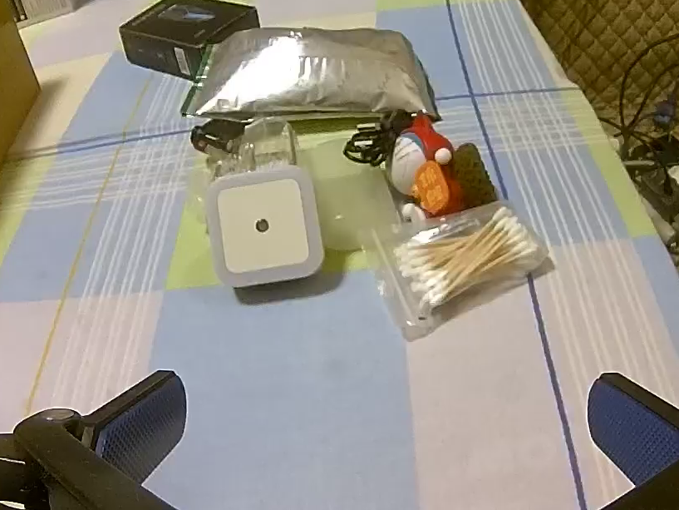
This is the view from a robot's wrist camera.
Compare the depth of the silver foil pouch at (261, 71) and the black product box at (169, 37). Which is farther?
black product box
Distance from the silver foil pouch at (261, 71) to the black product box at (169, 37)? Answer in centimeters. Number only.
14.1
